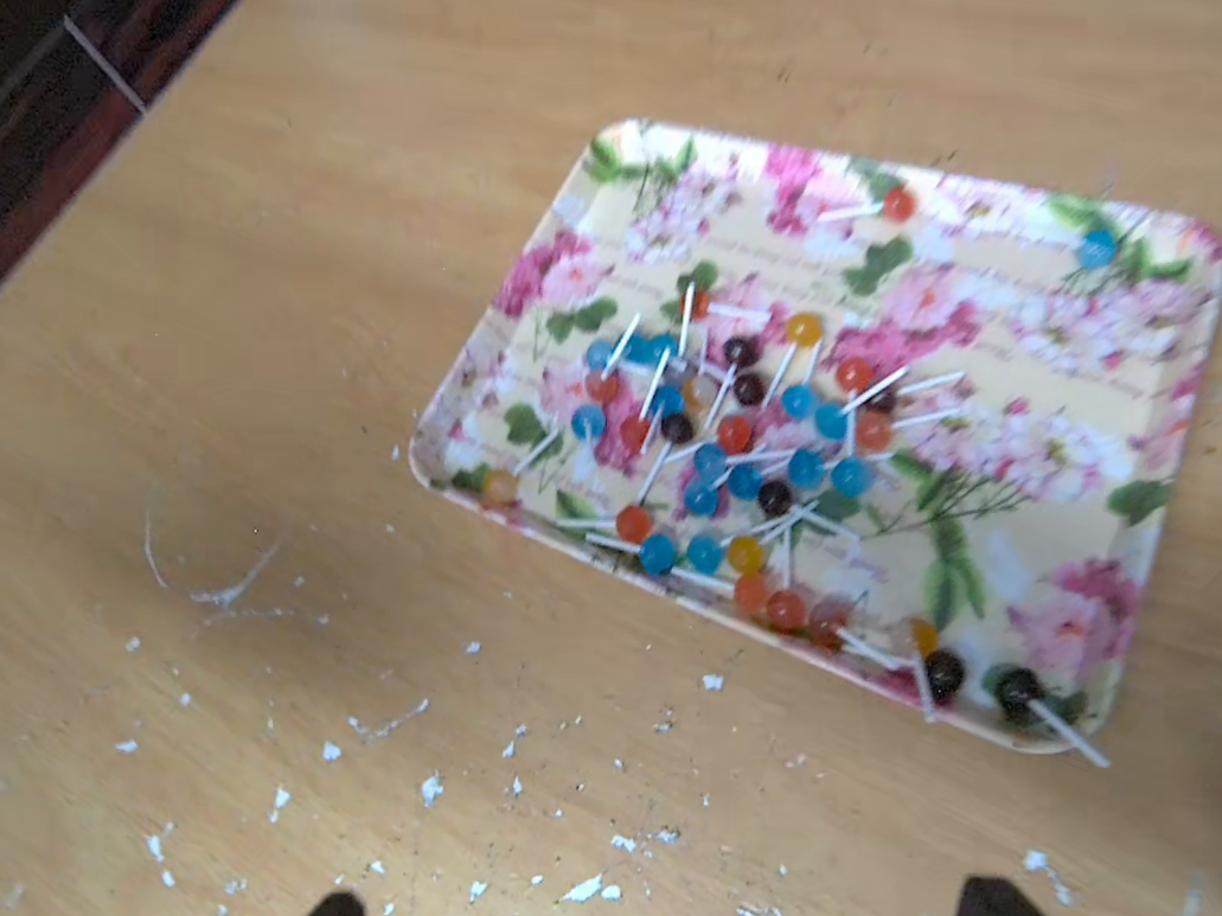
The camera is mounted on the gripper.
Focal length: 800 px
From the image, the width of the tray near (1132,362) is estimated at 298mm.
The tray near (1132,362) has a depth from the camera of 307mm.
